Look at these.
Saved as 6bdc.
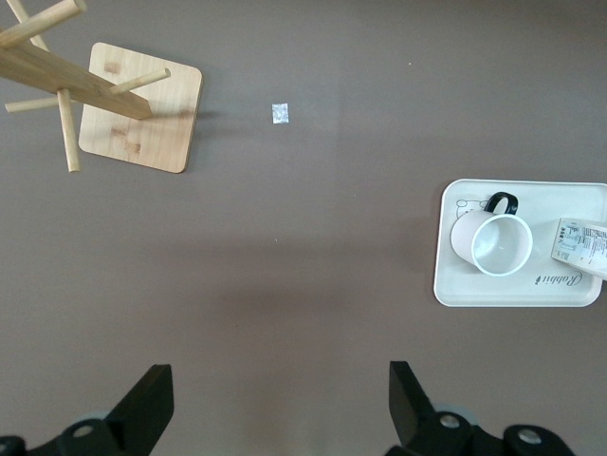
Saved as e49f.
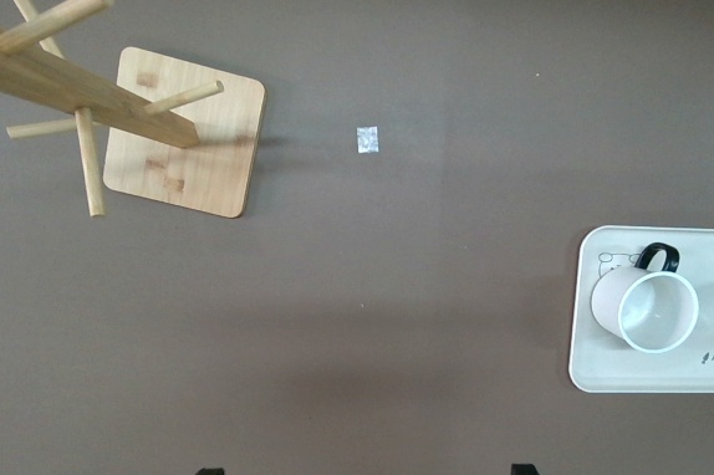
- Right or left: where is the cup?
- Right
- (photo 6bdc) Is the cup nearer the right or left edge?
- Right
